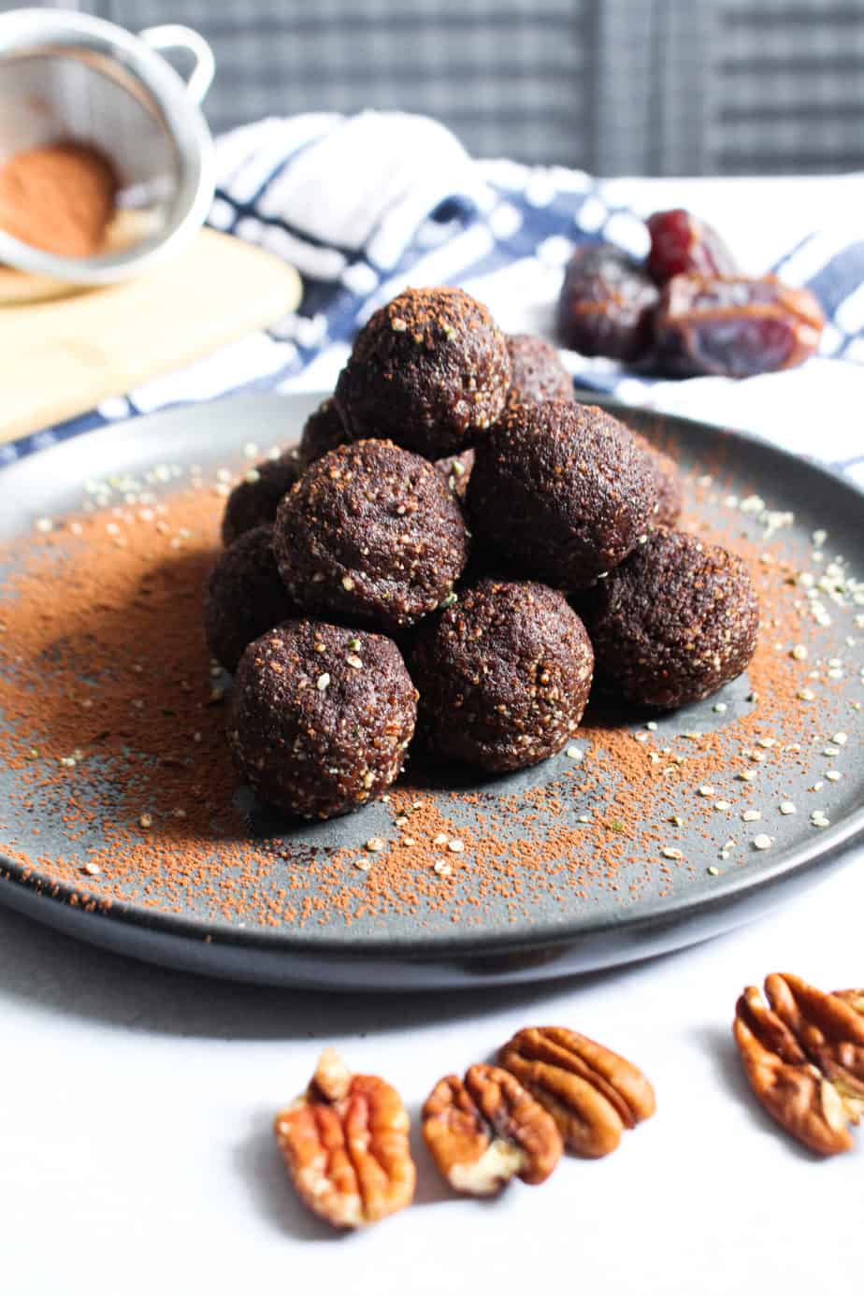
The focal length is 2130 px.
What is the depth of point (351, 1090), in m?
0.316
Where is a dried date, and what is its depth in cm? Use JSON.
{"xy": [733, 326], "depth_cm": 54.0}
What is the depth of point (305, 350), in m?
0.575
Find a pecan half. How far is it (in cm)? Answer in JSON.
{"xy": [347, 1145], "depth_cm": 30.6}
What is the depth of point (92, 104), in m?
0.624
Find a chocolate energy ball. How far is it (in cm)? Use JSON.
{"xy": [322, 717], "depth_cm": 35.0}
